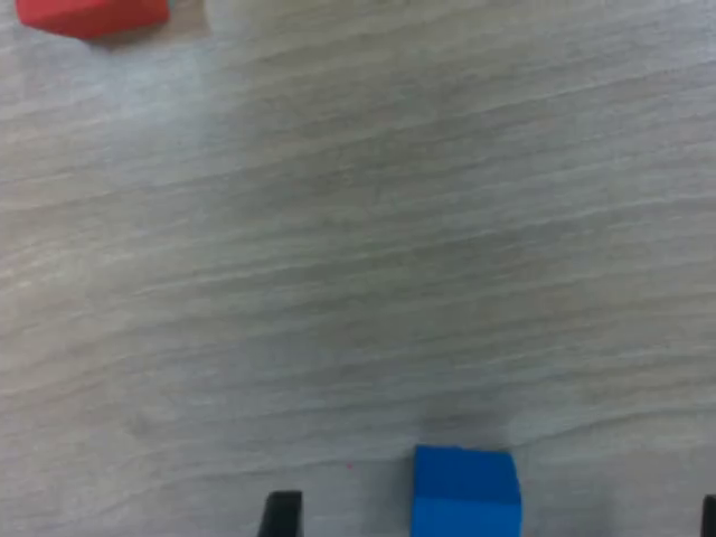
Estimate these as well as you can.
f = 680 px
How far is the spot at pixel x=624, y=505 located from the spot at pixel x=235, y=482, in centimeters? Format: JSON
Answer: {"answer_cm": 10.5}
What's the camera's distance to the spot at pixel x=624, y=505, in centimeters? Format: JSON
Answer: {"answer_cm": 18.1}
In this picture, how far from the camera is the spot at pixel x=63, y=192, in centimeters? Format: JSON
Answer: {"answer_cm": 18.1}
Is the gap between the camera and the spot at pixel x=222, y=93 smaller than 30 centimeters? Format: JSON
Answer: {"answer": true}
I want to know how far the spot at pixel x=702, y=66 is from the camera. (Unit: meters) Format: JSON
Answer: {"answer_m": 0.158}
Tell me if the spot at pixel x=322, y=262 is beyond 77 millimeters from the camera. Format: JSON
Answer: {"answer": true}
